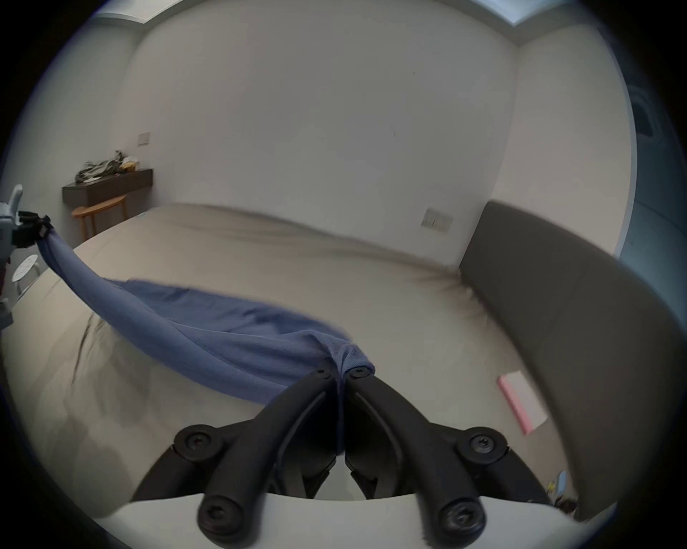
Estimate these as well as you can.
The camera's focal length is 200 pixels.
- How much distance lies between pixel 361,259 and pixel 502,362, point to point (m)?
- about 0.722 m
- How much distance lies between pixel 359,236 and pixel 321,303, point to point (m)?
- about 0.650 m
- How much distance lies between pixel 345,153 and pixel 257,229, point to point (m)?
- about 0.590 m
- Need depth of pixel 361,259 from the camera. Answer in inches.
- about 36.5 in
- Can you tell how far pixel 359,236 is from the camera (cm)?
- about 114.2 cm
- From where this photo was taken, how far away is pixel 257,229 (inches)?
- about 36.5 in
